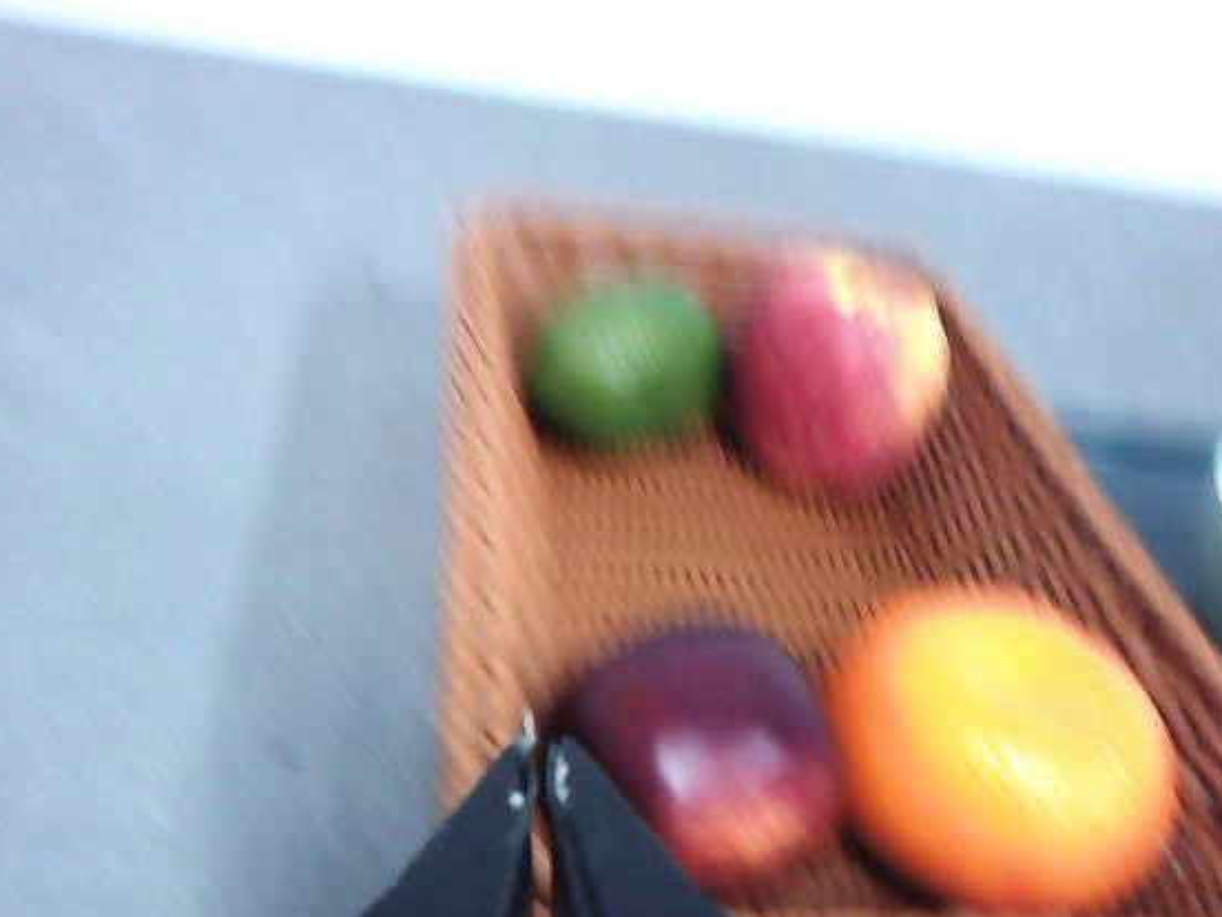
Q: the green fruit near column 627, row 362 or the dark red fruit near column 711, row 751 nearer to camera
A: The dark red fruit
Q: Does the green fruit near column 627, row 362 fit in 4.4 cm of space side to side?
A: No
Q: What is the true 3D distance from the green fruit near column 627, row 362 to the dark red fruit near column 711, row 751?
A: 16.3 cm
